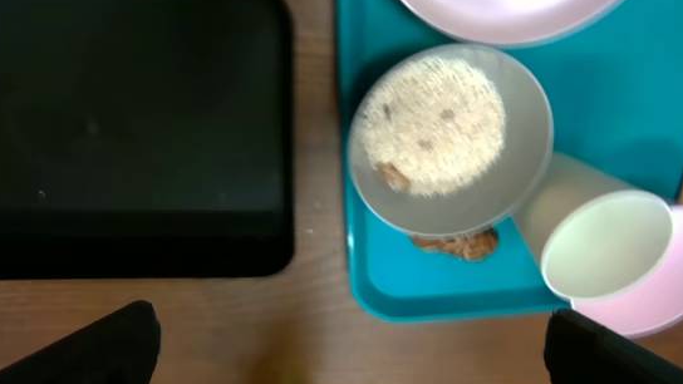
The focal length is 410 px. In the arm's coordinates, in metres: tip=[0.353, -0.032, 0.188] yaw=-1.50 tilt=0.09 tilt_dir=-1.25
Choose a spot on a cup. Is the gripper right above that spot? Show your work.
Cup: pixel (594, 222)
Going straight down, the gripper lands at: (326, 108)
Offset right in the image: about 0.144 m
Offset up in the image: about -0.044 m
Image right, in the arm's axes = (cos(yaw), sin(yaw)) = (cos(-1.50), sin(-1.50)) = (0.071, -0.997)
Image up, in the arm's axes = (-sin(yaw), cos(yaw)) = (0.997, 0.071)
Move = offset right * image right + offset up * image up = 0.144 * (0.071, -0.997) + (-0.044) * (0.997, 0.071) = (-0.034, -0.147) m
Goal = tip + move = (0.353, -0.032) + (-0.034, -0.147) = (0.319, -0.179) m
Distance to move = sqrt((-0.034)^2 + (-0.147)^2) = 0.151 m
Lined up (within 0.02 m)? 0.151 >= 0.02, so no
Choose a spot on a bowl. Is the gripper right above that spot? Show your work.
Bowl: pixel (466, 211)
Going straight down, the gripper lands at: (326, 108)
Offset right in the image: about 0.092 m
Offset up in the image: about -0.064 m
Image right, in the arm's axes = (cos(yaw), sin(yaw)) = (cos(-1.50), sin(-1.50)) = (0.071, -0.997)
Image up, in the arm's axes = (-sin(yaw), cos(yaw)) = (0.997, 0.071)
Move = offset right * image right + offset up * image up = 0.092 * (0.071, -0.997) + (-0.064) * (0.997, 0.071) = (-0.057, -0.096) m
Goal = tip + move = (0.353, -0.032) + (-0.057, -0.096) = (0.296, -0.128) m
Distance to move = sqrt((-0.057)^2 + (-0.096)^2) = 0.112 m
Lined up (within 0.02 m)? 0.112 >= 0.02, so no
